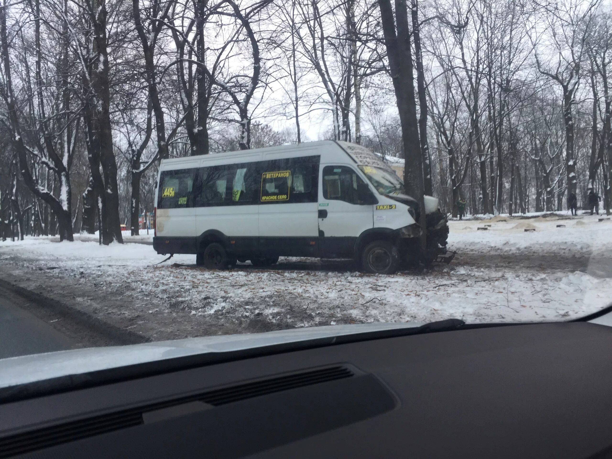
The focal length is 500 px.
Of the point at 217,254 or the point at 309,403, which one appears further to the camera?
the point at 217,254

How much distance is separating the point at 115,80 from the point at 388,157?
9.35 meters

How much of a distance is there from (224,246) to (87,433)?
10851mm

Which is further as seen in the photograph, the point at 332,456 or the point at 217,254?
the point at 217,254

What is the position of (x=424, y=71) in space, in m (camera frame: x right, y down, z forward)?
(4.83, -6.43, 20.47)

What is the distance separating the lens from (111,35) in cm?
1741

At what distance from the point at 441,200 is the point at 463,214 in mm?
18674

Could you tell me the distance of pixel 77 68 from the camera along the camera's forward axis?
18.1 m

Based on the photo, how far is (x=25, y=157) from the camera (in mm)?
27203

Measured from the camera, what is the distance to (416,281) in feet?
30.1

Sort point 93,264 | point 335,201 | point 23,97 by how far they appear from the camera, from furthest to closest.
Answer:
point 23,97, point 93,264, point 335,201

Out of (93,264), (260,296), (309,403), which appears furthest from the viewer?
(93,264)

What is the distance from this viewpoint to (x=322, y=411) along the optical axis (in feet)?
6.61

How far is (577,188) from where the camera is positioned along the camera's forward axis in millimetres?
24172

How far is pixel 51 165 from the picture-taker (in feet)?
94.2

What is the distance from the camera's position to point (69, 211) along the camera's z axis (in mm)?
28703

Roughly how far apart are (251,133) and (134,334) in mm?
16326

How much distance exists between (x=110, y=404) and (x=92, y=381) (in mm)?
239

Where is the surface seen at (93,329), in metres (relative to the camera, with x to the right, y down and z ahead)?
(-2.93, 1.38, 6.93)

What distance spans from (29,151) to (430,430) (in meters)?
32.7

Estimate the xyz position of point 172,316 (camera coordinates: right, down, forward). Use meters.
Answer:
(-1.93, 1.26, 7.31)

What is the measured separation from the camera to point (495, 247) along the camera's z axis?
1425cm

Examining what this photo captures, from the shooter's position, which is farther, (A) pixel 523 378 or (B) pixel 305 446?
(A) pixel 523 378
